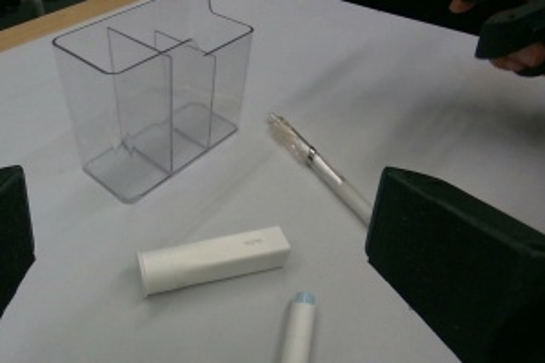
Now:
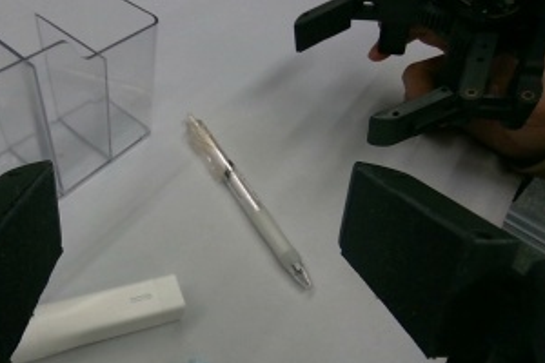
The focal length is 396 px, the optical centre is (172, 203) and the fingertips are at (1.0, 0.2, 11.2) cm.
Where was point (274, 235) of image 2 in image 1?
[359, 203]
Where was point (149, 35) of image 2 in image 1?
[246, 42]
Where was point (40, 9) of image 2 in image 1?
[159, 26]
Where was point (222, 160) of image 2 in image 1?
[305, 147]
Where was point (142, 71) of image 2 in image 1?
[236, 76]
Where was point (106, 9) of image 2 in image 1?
[208, 25]
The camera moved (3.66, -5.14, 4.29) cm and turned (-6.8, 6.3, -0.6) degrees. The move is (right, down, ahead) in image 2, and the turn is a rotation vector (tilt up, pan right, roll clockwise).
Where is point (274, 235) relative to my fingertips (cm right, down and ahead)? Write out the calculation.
Same point in image 1: (359, 203)
Lens distortion: small
With the camera's turn undone = (359, 203) rotated by (6.8, -6.3, 0.6) degrees = (309, 158)
Parallax in y = 158 - 235 = -77 px
Pixels from centre = 158 - 203 = -45 px
Depth = (focal length * move down - pixels from centre * move ahead) / parallax = (396 * (-5.14) - (-45) * 4.29) / (-77) = (-2035.44 - (-193.05)) / (-77) = -1842.39 / (-77) = 23.9 cm
Right of the camera = (x - centre x) * depth / focal length = (274 - 172) * 23.9 / 396 = 6.2 cm
Down from the camera = (y - centre y) * depth / focal length = (235 - 203) * 23.9 / 396 = 1.9 cm
Offset = (right, down, depth) - fingertips = (6.2, 1.9, 23.9) - (1.0, 0.2, 11.2) = (5.2, 1.7, 12.7) cm
Would closing now pinch that exact spot? no
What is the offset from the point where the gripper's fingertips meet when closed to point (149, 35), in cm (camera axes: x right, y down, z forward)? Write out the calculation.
Same point in image 1: (246, 42)
Lens distortion: small
With the camera's turn undone = (246, 42) rotated by (6.8, -6.3, 0.6) degrees = (207, -12)
Parallax in x = 207 - 149 = 58 px
Pixels from centre = 207 - 172 = 35 px
Depth = (focal length * move right - pixels from centre * move ahead) / parallax = (396 * 3.66 - 35 * 4.29) / 58 = (1449.36 - 150.15) / 58 = 1299.21 / 58 = 22.4 cm
Right of the camera = (x - centre x) * depth / focal length = (149 - 172) * 22.4 / 396 = -1.3 cm
Down from the camera = (y - centre y) * depth / focal length = (35 - 203) * 22.4 / 396 = -9.5 cm
Offset = (right, down, depth) - fingertips = (-1.3, -9.5, 22.4) - (1.0, 0.2, 11.2) = (-2.3, -9.7, 11.2) cm
Would closing now pinch that exact spot? no
